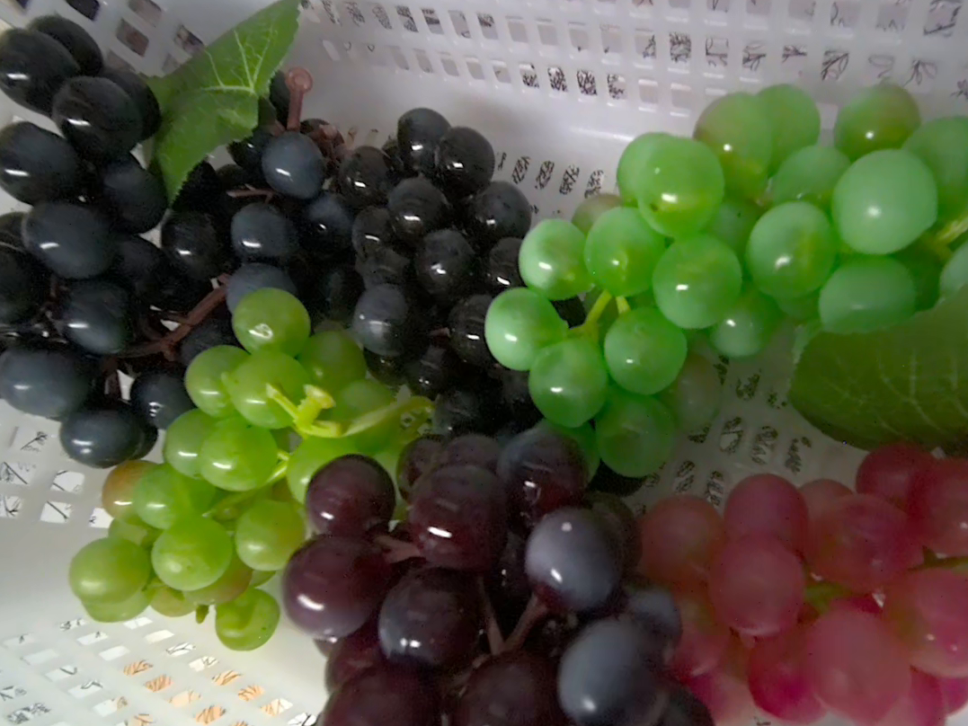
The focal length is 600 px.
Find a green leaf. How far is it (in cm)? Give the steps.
Pixel: (212, 92)
Opposite edges: (151, 148), (297, 22)
Apparent span = sqrt((297 - 151)^2 + (148 - 22)^2) = 193 px
Physical span: about 5.3 cm
Distance = focal length * physical span / apparent span = 600 * 5.3 / 193 = 16.5 cm
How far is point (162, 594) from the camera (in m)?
0.183
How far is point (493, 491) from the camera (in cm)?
9.9
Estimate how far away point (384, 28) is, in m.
0.203
